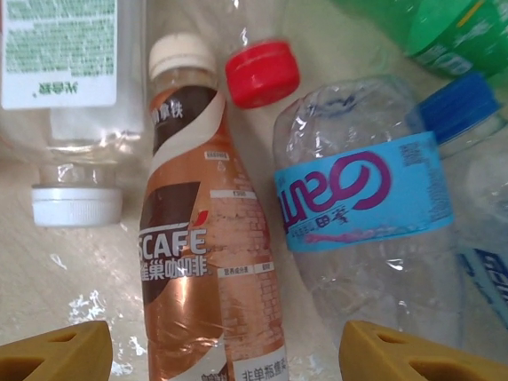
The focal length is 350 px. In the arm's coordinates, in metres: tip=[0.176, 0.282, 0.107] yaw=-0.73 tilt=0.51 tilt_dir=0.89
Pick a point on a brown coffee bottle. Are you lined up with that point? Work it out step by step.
Brown coffee bottle: at (208, 293)
Where the gripper would land: (229, 307)
Offset right in the image ~ -0.008 m
Offset up in the image ~ 0.005 m
Image right, in the arm's axes = (cos(yaw), sin(yaw)) = (cos(-0.73), sin(-0.73)) = (0.745, -0.667)
Image up, in the arm's axes = (-sin(yaw), cos(yaw)) = (0.667, 0.745)
Move = offset right * image right + offset up * image up = -0.008 * (0.745, -0.667) + 0.005 * (0.667, 0.745) = (-0.003, 0.009) m
Goal = tip + move = (0.176, 0.282) + (-0.003, 0.009) = (0.173, 0.291) m
Distance to move = sqrt((-0.003)**2 + 0.009**2) = 0.009 m
Lined up (within 0.02 m)? 0.009 < 0.02, so yes
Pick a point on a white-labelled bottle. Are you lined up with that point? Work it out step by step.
White-labelled bottle: at (66, 71)
Where the gripper would land: (229, 307)
Offset right in the image ~ -0.071 m
Offset up in the image ~ 0.097 m
Image right, in the arm's axes = (cos(yaw), sin(yaw)) = (cos(-0.73), sin(-0.73)) = (0.745, -0.667)
Image up, in the arm's axes = (-sin(yaw), cos(yaw)) = (0.667, 0.745)
Move = offset right * image right + offset up * image up = -0.071 * (0.745, -0.667) + 0.097 * (0.667, 0.745) = (0.012, 0.120) m
Goal = tip + move = (0.176, 0.282) + (0.012, 0.120) = (0.188, 0.402) m
Distance to move = sqrt(0.012**2 + 0.120**2) = 0.121 m
Lined up (within 0.02 m)? 0.121 >= 0.02, so no
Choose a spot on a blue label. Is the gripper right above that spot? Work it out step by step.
Blue label: at (359, 204)
Where the gripper would land: (229, 307)
Offset right in the image ~ 0.049 m
Offset up in the image ~ 0.038 m
Image right, in the arm's axes = (cos(yaw), sin(yaw)) = (cos(-0.73), sin(-0.73)) = (0.745, -0.667)
Image up, in the arm's axes = (-sin(yaw), cos(yaw)) = (0.667, 0.745)
Move = offset right * image right + offset up * image up = 0.049 * (0.745, -0.667) + 0.038 * (0.667, 0.745) = (0.062, -0.004) m
Goal = tip + move = (0.176, 0.282) + (0.062, -0.004) = (0.238, 0.278) m
Distance to move = sqrt(0.062**2 + (-0.004)**2) = 0.062 m
Lined up (within 0.02 m)? 0.062 >= 0.02, so no
